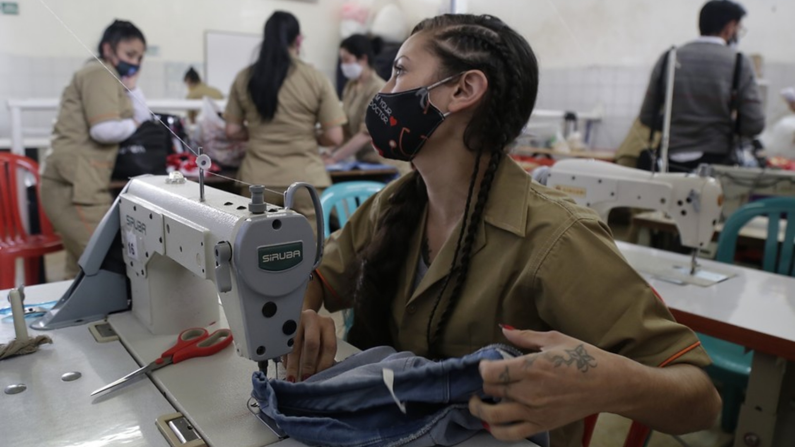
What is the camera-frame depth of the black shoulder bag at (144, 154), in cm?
312.1
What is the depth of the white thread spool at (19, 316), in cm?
119.2
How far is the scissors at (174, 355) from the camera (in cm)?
115.5
